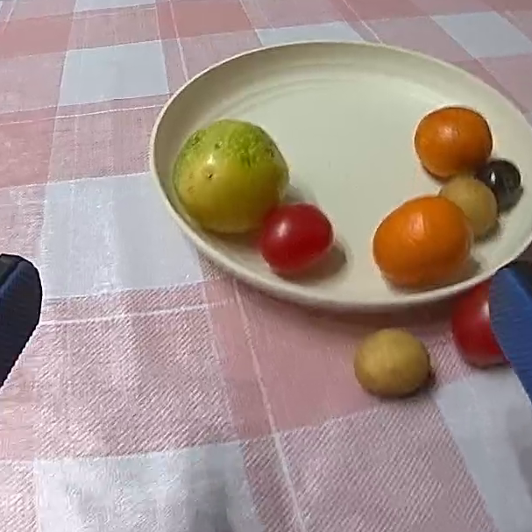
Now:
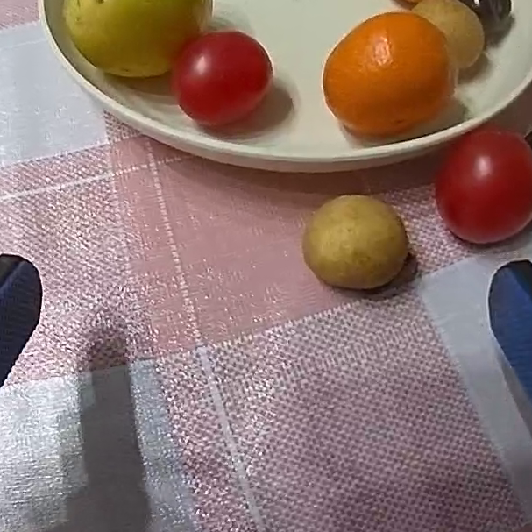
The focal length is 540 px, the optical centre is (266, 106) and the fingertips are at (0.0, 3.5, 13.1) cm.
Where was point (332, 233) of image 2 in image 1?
[375, 356]
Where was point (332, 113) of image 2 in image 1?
[378, 269]
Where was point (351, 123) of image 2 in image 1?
[392, 276]
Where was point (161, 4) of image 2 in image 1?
[255, 183]
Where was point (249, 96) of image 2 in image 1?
[315, 254]
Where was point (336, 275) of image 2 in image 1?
[376, 385]
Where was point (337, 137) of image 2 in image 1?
[381, 286]
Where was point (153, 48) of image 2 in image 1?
[246, 215]
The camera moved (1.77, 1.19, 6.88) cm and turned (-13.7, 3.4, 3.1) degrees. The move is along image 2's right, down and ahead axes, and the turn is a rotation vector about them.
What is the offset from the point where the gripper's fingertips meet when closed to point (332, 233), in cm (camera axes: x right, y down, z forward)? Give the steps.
Same point in image 1: (375, 356)
Lens distortion: too large to triangulate
Depth ≈ 15.5 cm
Right of the camera = (x - centre x) · depth / focal length = (332 - 266) · 15.5 / 540 = 1.9 cm
Down from the camera = (y - centre y) · depth / focal length = (233 - 106) · 15.5 / 540 = 3.6 cm
From the fingertips = (right, down, depth) - fingertips = (1.9, 3.6, 15.5) - (0.0, 3.5, 13.1) = (1.9, 0.1, 2.4) cm
Is that point where the fingertips would close? no
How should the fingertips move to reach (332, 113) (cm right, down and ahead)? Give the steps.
Same point in image 1: (378, 269)
Lens distortion: too large to triangulate
Depth ≈ 19.6 cm
Right of the camera = (x - centre x) · depth / focal length = (332 - 266) · 19.6 / 540 = 2.4 cm
Down from the camera = (y - centre y) · depth / focal length = (113 - 106) · 19.6 / 540 = 0.3 cm
From the fingertips = (right, down, depth) - fingertips = (2.4, 0.3, 19.6) - (0.0, 3.5, 13.1) = (2.4, -3.2, 6.5) cm
Is that point where the fingertips would close? no
